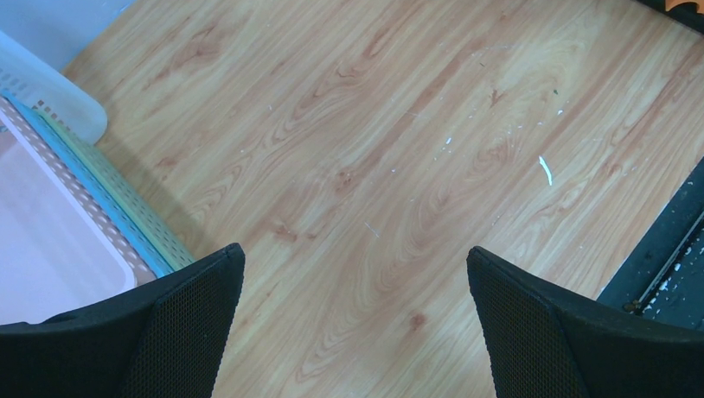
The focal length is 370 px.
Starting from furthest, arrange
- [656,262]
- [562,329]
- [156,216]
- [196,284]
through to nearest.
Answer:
[156,216], [656,262], [196,284], [562,329]

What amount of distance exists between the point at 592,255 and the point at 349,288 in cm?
24.4

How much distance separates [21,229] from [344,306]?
341 mm

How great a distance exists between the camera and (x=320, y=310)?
1.266 feet

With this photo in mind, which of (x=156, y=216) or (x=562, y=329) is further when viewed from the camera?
(x=156, y=216)

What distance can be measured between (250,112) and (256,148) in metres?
0.050

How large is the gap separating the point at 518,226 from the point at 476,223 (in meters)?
0.042

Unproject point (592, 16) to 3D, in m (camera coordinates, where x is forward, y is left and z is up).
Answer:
(0.436, -0.283, 0.215)

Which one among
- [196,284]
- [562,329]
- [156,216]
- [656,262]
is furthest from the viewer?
[156,216]

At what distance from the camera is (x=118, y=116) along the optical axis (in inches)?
19.48

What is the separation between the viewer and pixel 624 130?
1.286 feet

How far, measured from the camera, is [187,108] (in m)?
0.483

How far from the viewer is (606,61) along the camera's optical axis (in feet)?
1.368

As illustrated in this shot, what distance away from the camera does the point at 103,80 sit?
515 millimetres

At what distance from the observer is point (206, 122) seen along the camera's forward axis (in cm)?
47.2

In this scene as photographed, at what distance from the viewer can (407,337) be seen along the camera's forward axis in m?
0.366

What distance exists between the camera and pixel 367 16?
0.483m

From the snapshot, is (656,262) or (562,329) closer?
(562,329)

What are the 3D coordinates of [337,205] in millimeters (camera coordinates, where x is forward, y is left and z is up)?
(416, 16, -7)

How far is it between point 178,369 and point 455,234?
0.330 meters

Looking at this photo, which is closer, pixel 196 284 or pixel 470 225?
pixel 196 284

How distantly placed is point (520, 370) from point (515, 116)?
36.9 centimetres

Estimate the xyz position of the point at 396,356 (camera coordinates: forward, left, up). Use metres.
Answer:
(0.362, -0.044, -0.155)
